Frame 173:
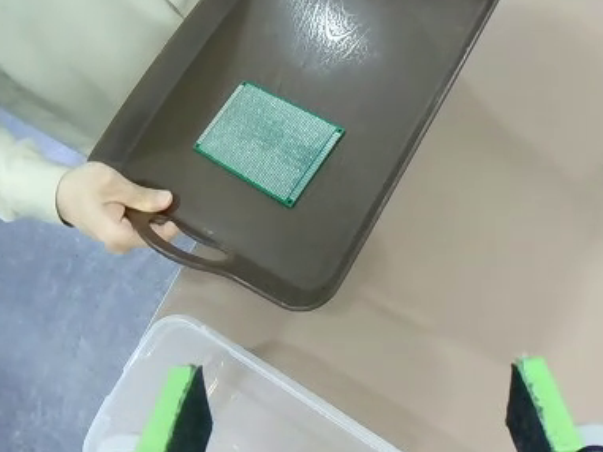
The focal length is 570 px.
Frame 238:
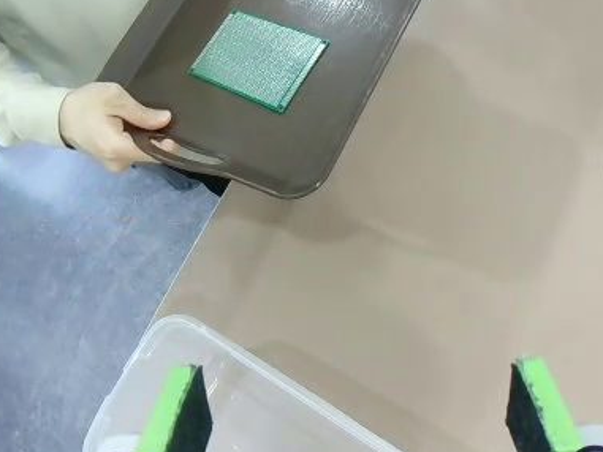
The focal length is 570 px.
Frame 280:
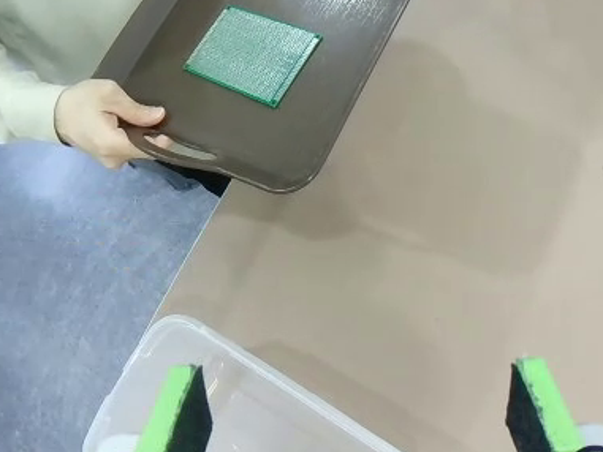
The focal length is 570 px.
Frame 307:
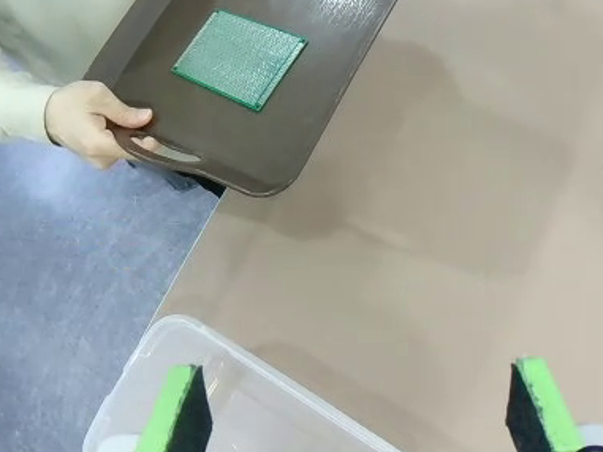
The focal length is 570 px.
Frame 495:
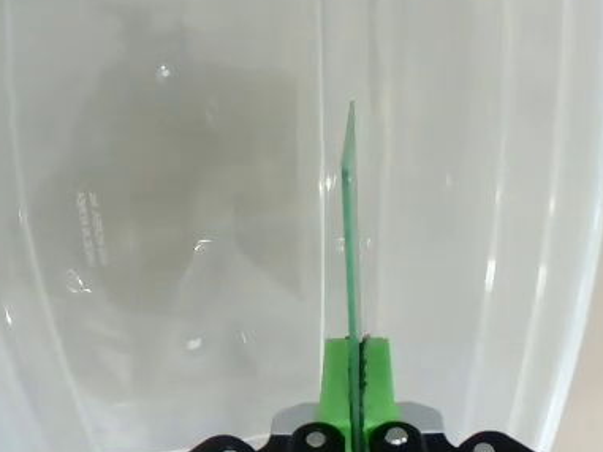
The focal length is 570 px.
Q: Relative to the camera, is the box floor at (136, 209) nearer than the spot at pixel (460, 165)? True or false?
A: True
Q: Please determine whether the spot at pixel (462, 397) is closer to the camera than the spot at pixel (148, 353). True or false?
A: False
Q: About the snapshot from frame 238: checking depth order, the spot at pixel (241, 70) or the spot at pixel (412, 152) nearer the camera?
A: The spot at pixel (241, 70)
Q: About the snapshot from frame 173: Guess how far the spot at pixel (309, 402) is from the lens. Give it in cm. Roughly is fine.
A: Around 49 cm
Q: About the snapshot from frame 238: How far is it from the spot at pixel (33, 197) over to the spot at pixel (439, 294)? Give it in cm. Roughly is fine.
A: Around 178 cm
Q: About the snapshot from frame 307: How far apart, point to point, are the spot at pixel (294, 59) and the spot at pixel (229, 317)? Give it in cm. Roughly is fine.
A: Around 30 cm
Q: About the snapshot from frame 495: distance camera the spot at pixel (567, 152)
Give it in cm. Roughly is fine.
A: Around 26 cm
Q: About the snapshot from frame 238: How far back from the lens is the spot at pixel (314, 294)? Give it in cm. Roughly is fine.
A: Around 62 cm
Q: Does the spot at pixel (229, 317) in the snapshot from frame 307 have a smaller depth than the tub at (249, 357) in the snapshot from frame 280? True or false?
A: False
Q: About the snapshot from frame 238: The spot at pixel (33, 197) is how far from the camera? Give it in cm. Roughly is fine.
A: Around 195 cm
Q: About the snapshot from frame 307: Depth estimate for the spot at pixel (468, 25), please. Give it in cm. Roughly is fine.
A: Around 68 cm
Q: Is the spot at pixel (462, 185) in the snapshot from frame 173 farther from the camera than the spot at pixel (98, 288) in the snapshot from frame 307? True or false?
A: False
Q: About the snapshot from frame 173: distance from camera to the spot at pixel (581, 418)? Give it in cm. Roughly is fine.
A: Around 50 cm
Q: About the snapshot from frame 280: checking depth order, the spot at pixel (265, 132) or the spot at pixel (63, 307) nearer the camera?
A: The spot at pixel (265, 132)
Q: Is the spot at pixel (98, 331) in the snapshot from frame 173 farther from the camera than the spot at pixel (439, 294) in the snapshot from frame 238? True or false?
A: True
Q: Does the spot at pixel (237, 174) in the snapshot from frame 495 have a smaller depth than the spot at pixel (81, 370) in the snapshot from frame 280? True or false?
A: True
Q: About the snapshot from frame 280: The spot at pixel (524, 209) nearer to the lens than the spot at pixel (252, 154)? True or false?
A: False
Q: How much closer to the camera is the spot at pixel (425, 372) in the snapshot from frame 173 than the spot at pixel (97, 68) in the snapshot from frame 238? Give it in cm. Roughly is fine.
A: 9 cm
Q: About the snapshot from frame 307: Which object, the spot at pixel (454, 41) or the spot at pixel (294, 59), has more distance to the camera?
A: The spot at pixel (454, 41)
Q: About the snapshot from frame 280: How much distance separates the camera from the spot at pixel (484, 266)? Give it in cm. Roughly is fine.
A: Around 58 cm
